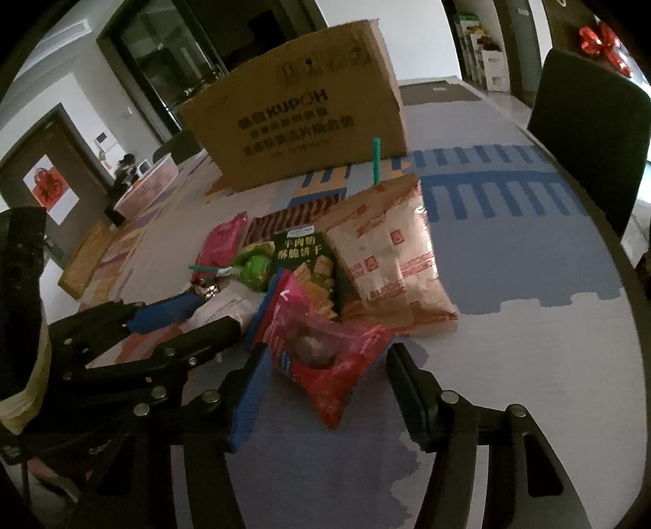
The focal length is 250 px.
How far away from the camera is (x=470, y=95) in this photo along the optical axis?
30.8 centimetres

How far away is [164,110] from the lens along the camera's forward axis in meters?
1.33

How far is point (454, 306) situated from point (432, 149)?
0.19 meters

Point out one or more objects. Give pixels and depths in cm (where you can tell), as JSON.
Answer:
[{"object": "red snack bag", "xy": [326, 358], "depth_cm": 10.8}, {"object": "dark green biscuit pack", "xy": [305, 256], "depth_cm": 16.2}, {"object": "pink basket", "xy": [151, 187], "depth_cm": 54.5}, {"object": "tan bag", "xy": [391, 252], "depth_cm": 11.6}, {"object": "dark chair", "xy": [590, 130]}, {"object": "green straw", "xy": [376, 161]}]

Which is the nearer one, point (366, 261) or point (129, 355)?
point (366, 261)

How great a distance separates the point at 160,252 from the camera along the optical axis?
322mm

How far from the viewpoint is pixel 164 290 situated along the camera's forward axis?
0.25m

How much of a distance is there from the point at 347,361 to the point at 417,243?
6.3cm

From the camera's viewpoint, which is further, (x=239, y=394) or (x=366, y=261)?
(x=366, y=261)

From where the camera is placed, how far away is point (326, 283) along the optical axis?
150mm

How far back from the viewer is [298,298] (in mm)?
131

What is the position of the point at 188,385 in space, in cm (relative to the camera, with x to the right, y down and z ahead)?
(-11.0, 8.1, 16.1)

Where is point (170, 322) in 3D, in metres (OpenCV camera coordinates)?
(-0.110, 0.029, 0.148)

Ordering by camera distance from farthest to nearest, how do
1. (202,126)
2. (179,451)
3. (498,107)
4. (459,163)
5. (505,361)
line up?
(498,107)
(202,126)
(459,163)
(179,451)
(505,361)

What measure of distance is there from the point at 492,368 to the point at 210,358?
14.6cm

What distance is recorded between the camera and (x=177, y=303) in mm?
150

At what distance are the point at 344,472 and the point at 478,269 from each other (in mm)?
137

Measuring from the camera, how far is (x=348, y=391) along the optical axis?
10.4 centimetres
